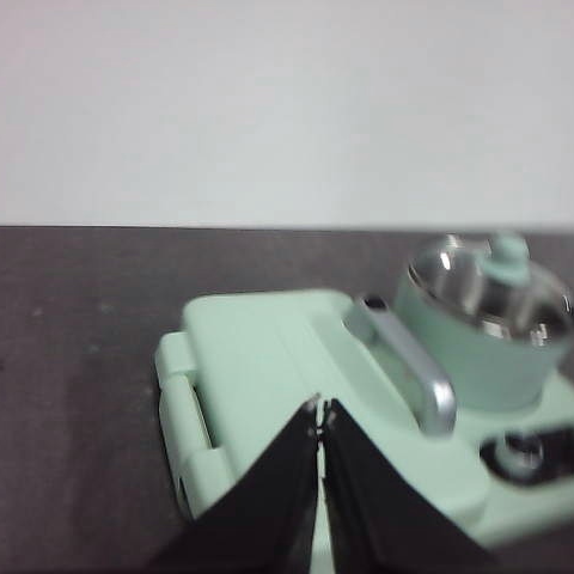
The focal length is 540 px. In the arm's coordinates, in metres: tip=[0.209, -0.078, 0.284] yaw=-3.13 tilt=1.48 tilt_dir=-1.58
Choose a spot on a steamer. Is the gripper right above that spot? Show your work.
Steamer: at (490, 347)
Spot straight below the gripper: below the image
Gap right in the image ≈ 0.155 m
Gap up in the image ≈ 0.264 m
Image right, in the arm's axes = (cos(yaw), sin(yaw)) = (cos(-3.13), sin(-3.13)) = (-1.000, -0.012)
Image up, in the arm's axes = (-sin(yaw), cos(yaw)) = (0.012, -1.000)
Move = gap right × image right + gap up × image up = 0.155 × (-1.000, -0.012) + 0.264 × (0.012, -1.000) = (-0.152, -0.266) m
New position = tip + move = (0.209, -0.078) + (-0.152, -0.266) = (0.057, -0.344) m
Length of the move = √((-0.152)² + (-0.266)²) = 0.306 m
Lined up (within 0.02 m)? 0.306 ≥ 0.02, so no
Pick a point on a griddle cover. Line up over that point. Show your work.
Griddle cover: at (270, 372)
Spot straight below the gripper: below the image
Gap right in the image ≈ -0.012 m
Gap up in the image ≈ 0.240 m
Image right, in the arm's axes = (cos(yaw), sin(yaw)) = (cos(-3.13), sin(-3.13)) = (-1.000, -0.012)
Image up, in the arm's axes = (-sin(yaw), cos(yaw)) = (0.012, -1.000)
Move = gap right × image right + gap up × image up = -0.012 × (-1.000, -0.012) + 0.240 × (0.012, -1.000) = (0.015, -0.240) m
New position = tip + move = (0.209, -0.078) + (0.015, -0.240) = (0.224, -0.318) m
Length of the move = √(0.015² + (-0.240)²) = 0.240 m
Lined up before moving (within 0.02 m)? 0.240 ≥ 0.02, so no
